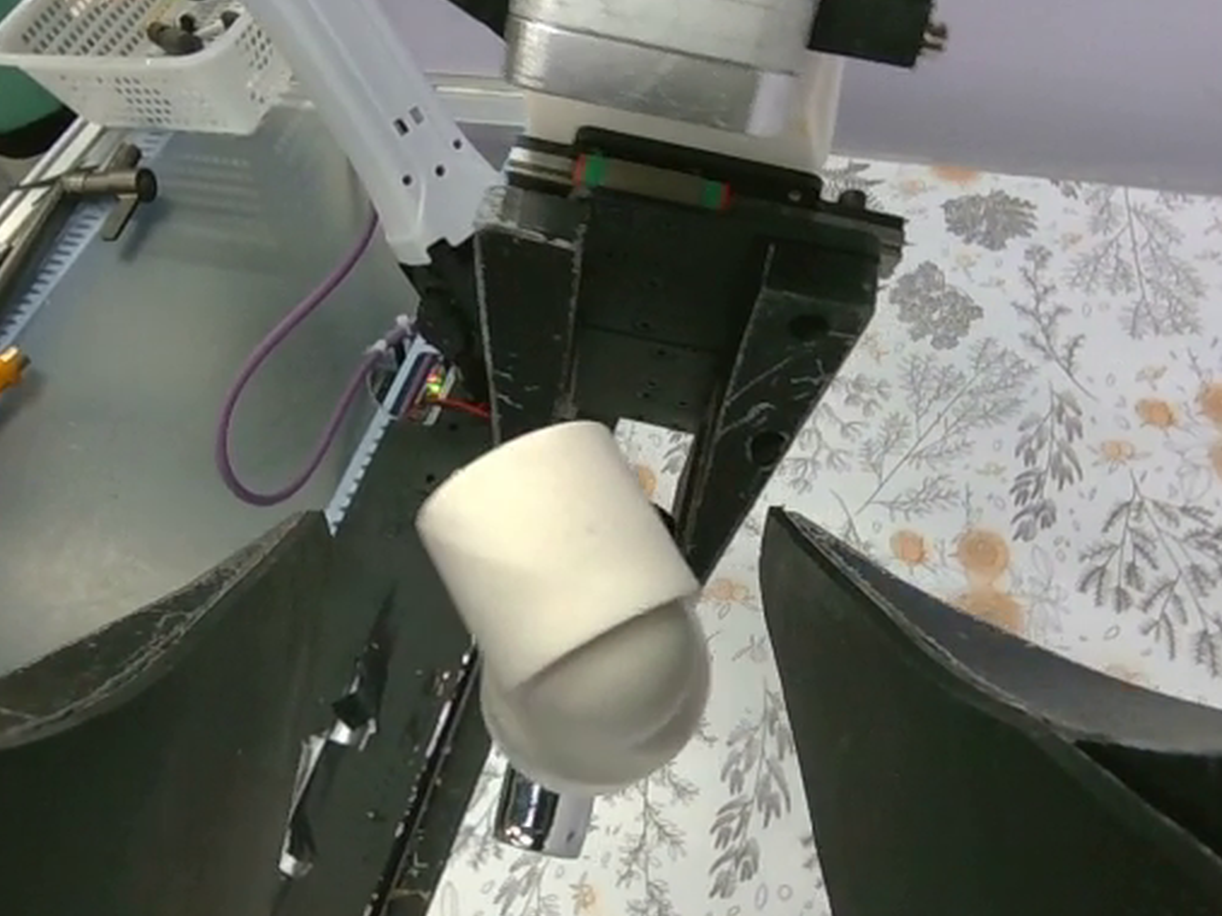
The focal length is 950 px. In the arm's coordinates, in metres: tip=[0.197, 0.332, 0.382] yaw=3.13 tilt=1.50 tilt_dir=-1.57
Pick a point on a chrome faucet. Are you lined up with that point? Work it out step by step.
Chrome faucet: at (543, 820)
Where the gripper would land if lowered vertically: (544, 536)
Offset right in the picture ≈ -0.015 m
Offset up in the picture ≈ -0.021 m
Picture right, in the arm's axes = (cos(yaw), sin(yaw)) = (cos(3.13), sin(3.13)) = (-1.000, 0.012)
Picture up, in the arm's axes = (-sin(yaw), cos(yaw)) = (-0.012, -1.000)
Move = offset right × picture right + offset up × picture up = -0.015 × (-1.000, 0.012) + (-0.021) × (-0.012, -1.000) = (0.015, 0.021) m
New position = tip + move = (0.197, 0.332) + (0.015, 0.021) = (0.212, 0.353) m
Length of the move = √(0.015² + 0.021²) = 0.026 m
Lined up (within 0.02 m)? 0.026 ≥ 0.02, so no
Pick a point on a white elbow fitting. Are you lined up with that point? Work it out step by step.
White elbow fitting: at (557, 565)
Where the gripper would land if lowered vertically: (544, 536)
Offset right in the picture ≈ 0.003 m
Offset up in the picture ≈ -0.012 m
Picture right, in the arm's axes = (cos(yaw), sin(yaw)) = (cos(3.13), sin(3.13)) = (-1.000, 0.012)
Picture up, in the arm's axes = (-sin(yaw), cos(yaw)) = (-0.012, -1.000)
Move = offset right × picture right + offset up × picture up = 0.003 × (-1.000, 0.012) + (-0.012) × (-0.012, -1.000) = (-0.003, 0.012) m
New position = tip + move = (0.197, 0.332) + (-0.003, 0.012) = (0.194, 0.344) m
Length of the move = √((-0.003)² + 0.012²) = 0.012 m
Lined up (within 0.02 m)? 0.012 < 0.02, so yes
